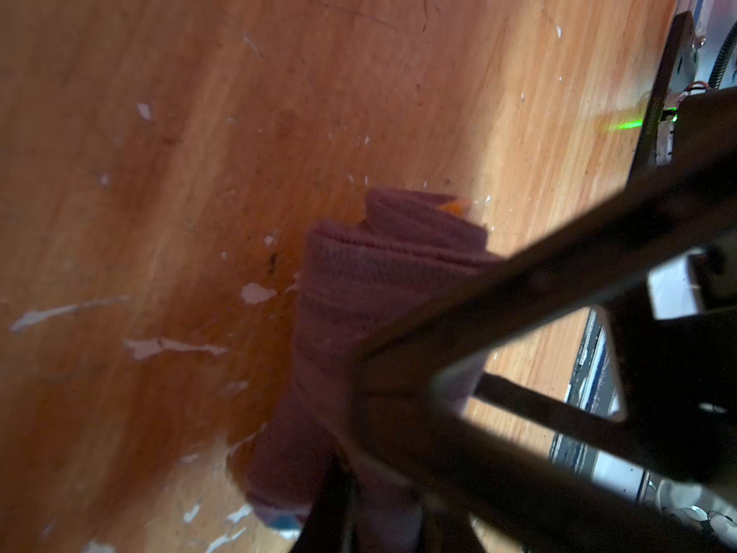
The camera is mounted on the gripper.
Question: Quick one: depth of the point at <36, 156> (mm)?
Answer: Around 64 mm

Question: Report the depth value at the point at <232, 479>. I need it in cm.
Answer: Around 9.9 cm

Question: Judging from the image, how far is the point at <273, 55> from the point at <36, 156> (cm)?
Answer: Around 5.6 cm

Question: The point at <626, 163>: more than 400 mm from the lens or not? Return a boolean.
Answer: False

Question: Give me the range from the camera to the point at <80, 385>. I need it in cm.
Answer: Around 7.4 cm

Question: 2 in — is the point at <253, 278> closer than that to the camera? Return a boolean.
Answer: False

